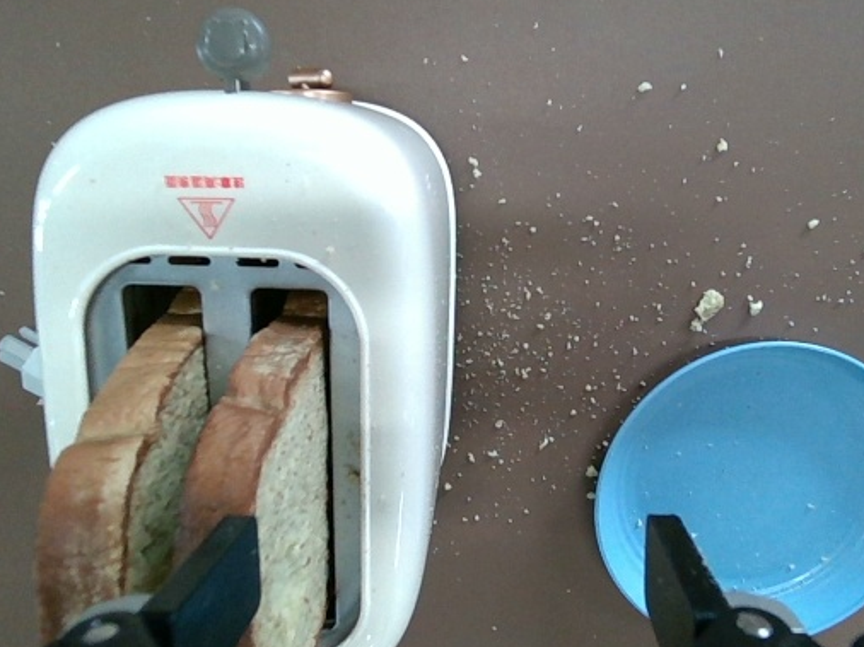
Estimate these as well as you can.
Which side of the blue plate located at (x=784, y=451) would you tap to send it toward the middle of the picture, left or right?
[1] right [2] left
1
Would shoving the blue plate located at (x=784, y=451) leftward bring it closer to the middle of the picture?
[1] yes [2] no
1
